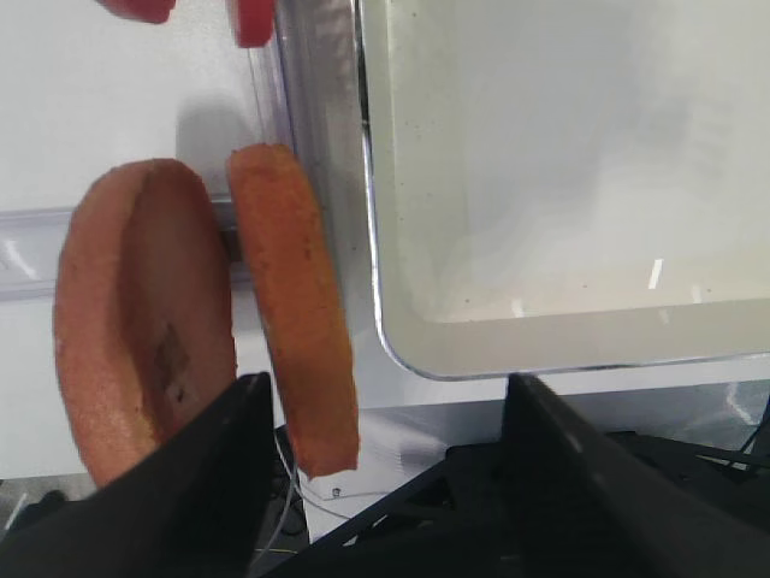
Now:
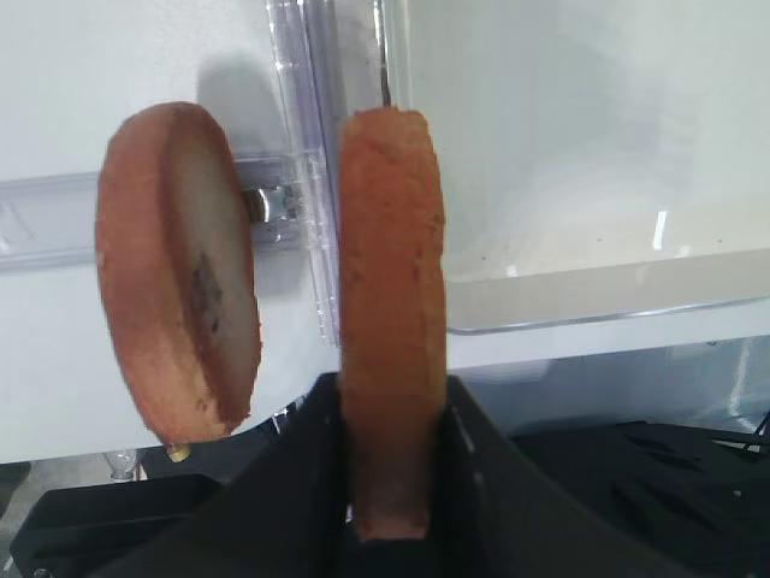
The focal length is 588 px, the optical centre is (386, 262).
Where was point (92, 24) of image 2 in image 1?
[66, 62]
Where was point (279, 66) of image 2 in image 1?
[261, 108]
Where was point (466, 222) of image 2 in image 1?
[451, 264]
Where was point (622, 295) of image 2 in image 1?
[607, 343]
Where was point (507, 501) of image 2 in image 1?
on the gripper
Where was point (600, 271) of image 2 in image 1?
[587, 315]
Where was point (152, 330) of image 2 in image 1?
[109, 416]
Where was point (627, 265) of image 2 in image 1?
[614, 310]
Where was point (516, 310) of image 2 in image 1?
[499, 355]
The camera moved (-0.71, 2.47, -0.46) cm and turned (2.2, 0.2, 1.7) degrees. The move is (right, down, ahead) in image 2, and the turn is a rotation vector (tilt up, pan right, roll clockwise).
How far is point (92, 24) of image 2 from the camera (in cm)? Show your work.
In image 1: (66, 62)
Lens distortion: small
Corrected for the turn = (66, 62) rotated by (-2.2, -0.2, -1.7) degrees = (62, 96)
Shift in y = 96 - 24 = 72 px
Pixels from centre = 96 - 262 = -166 px
Depth = (focal length * move down - pixels from centre * move ahead) / shift = (588 * 2.47 - (-166) * (-0.46)) / 72 = (1452.36 - 76.36) / 72 = 1376 / 72 = 19.1 cm
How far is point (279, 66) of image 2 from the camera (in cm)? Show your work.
In image 1: (261, 108)
Lens distortion: small
Corrected for the turn = (261, 108) rotated by (-2.2, -0.2, -1.7) degrees = (256, 136)
Shift in y = 136 - 66 = 70 px
Pixels from centre = 136 - 262 = -126 px
Depth = (focal length * move down - pixels from centre * move ahead) / shift = (588 * 2.47 - (-126) * (-0.46)) / 70 = (1452.36 - 57.96) / 70 = 1394.4 / 70 = 19.9 cm
